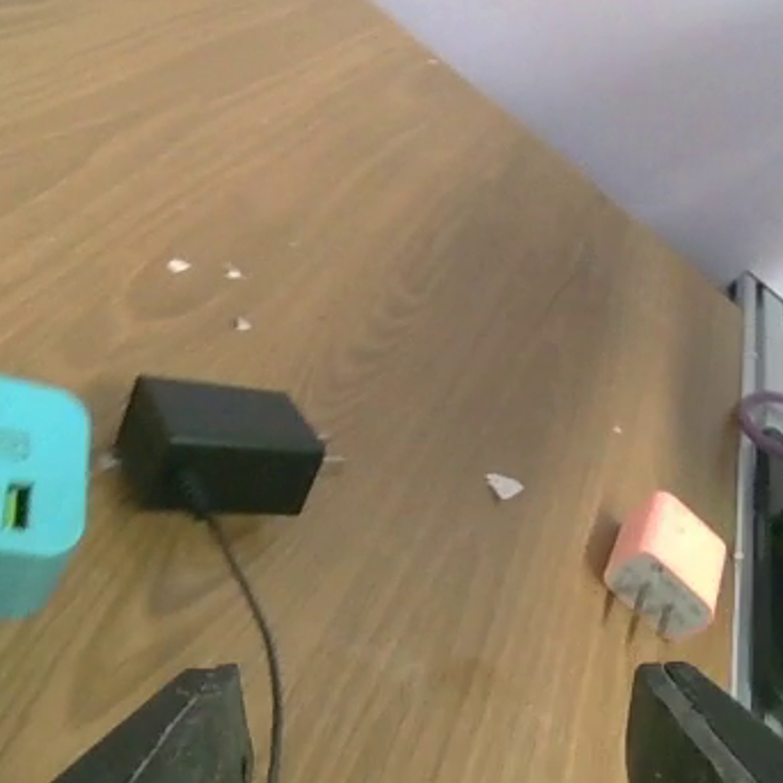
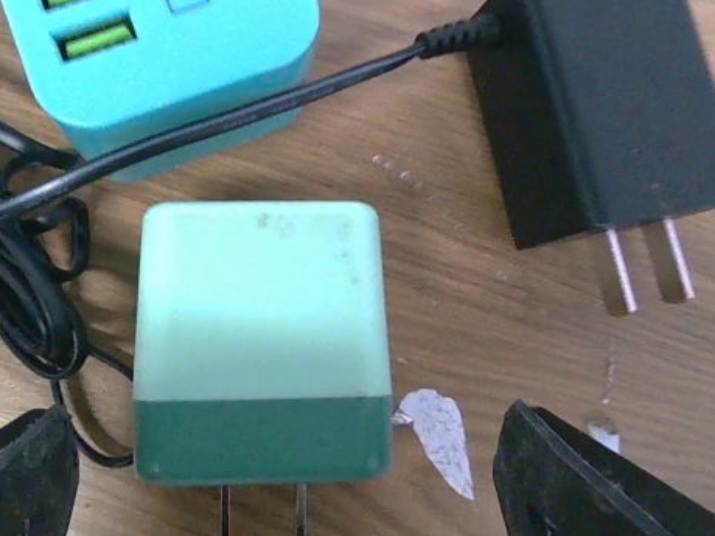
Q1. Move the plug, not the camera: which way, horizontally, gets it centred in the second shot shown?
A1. left

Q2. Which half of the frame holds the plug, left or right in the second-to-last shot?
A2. left

